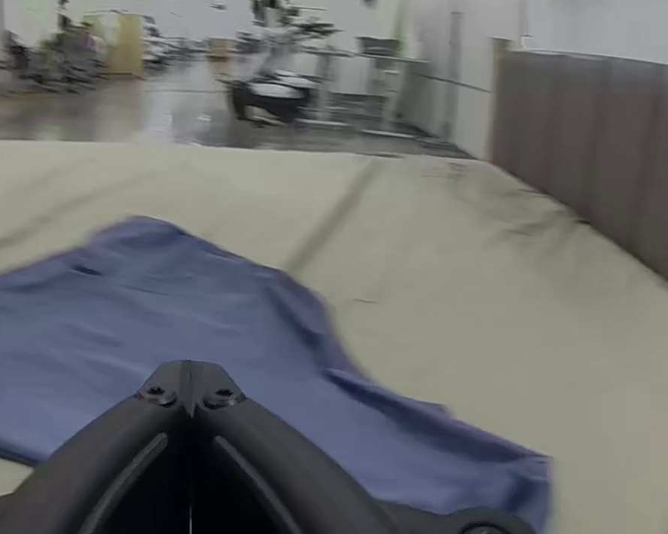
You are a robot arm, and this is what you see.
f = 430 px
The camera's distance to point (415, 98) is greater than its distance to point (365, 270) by three hundred fifty-five centimetres.
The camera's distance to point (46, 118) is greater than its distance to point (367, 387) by three hundred forty-one centimetres.
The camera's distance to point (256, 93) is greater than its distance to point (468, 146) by fifty-one centimetres.
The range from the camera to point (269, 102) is three hundred eighty-five centimetres.
